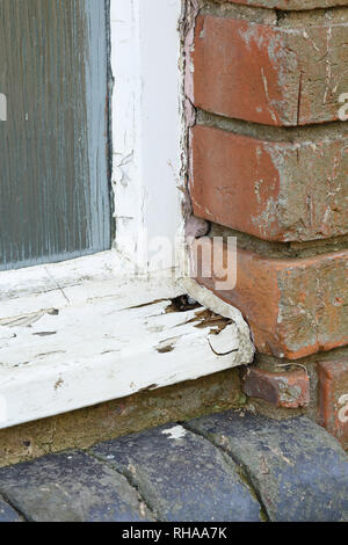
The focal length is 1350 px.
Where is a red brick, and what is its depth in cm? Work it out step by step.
Pixel: (278, 387)
Edges: (244, 380), (309, 392)
Span in the image = √((309 − 244)² + (392 − 380)²) = 66 px
Physical span ≈ 4.8 cm
Depth = focal length × physical span / span in the image = 1350 × 4.8 / 66 = 98.2 cm
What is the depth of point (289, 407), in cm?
98.3
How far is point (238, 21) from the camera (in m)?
0.923
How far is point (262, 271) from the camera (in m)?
0.955
